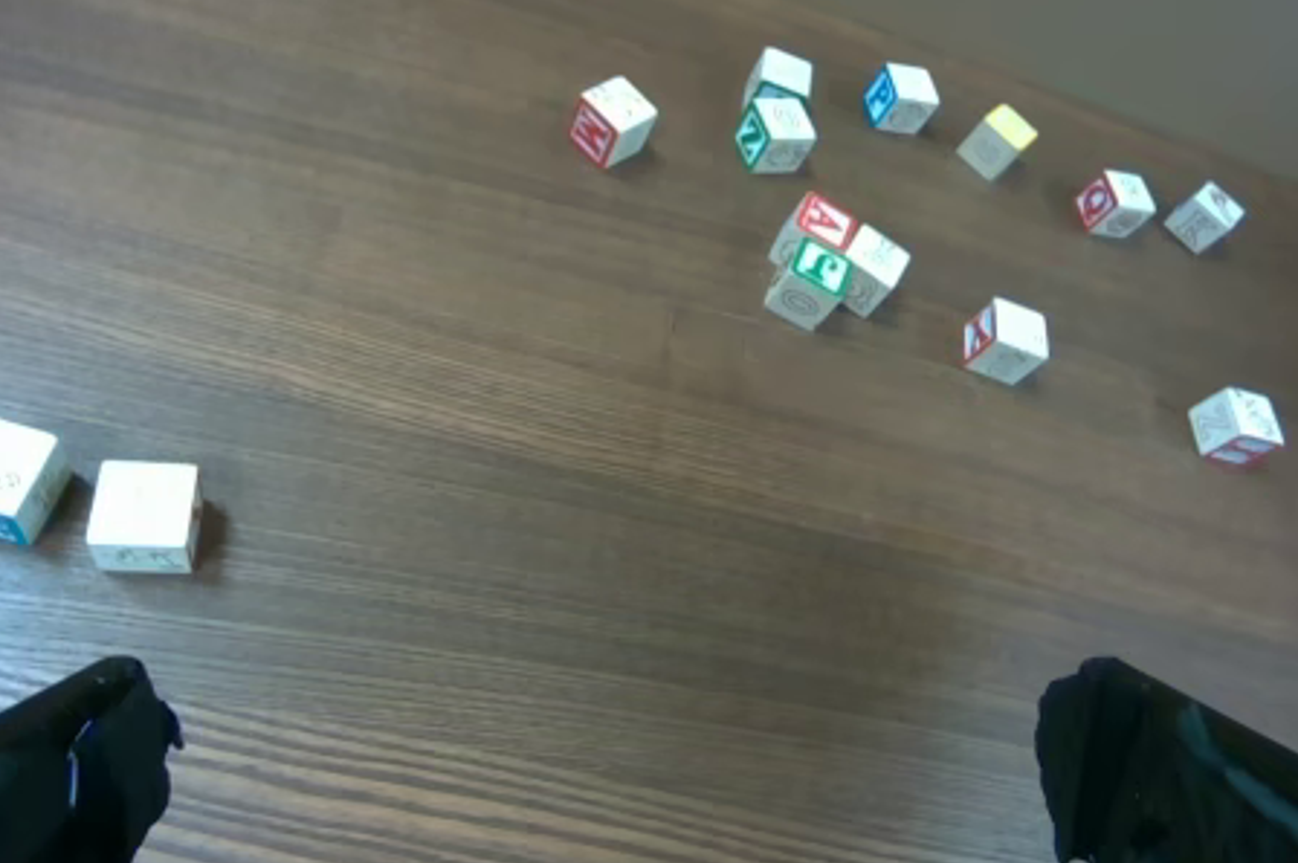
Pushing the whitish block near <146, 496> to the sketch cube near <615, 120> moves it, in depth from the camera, farther
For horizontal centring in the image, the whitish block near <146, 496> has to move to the right.
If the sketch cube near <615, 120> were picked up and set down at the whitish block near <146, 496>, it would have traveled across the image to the left.
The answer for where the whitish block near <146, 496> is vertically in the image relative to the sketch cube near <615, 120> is down.
